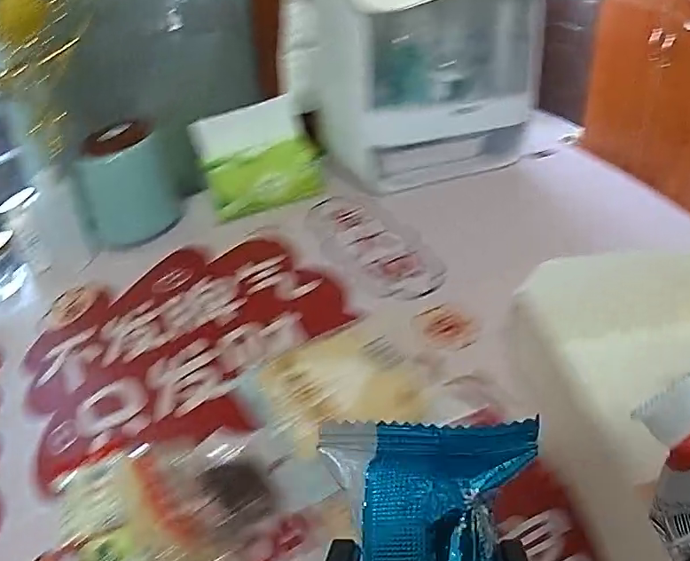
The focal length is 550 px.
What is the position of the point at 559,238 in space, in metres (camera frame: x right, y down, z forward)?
(0.232, -0.054, 0.572)

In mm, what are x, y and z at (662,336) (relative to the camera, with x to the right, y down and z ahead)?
(283, 38, 430)

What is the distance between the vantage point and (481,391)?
401mm

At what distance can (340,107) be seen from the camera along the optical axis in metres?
0.631

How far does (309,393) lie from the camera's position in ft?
1.220

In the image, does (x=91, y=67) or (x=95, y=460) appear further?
(x=91, y=67)

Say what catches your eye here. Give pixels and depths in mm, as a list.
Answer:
- red-printed tablecloth (138, 369): 459 mm
- small blue foil snack packet (435, 556): 94 mm
- green tissue box (262, 169): 635 mm
- white appliance (431, 85): 610 mm
- mint-green canister (125, 187): 593 mm

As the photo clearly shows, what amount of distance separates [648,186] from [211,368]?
209.0cm

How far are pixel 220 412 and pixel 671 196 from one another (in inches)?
81.69

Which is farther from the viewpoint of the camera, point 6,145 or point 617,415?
point 6,145

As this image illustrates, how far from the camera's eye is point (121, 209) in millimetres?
606

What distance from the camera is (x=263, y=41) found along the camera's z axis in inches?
27.21

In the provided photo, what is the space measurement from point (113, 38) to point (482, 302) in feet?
1.806

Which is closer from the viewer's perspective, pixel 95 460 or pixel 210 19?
pixel 95 460

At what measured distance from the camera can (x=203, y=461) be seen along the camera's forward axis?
338 millimetres

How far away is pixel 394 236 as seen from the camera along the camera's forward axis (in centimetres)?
58.9

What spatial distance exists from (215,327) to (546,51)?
302.9cm

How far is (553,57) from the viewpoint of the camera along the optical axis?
2.840 meters
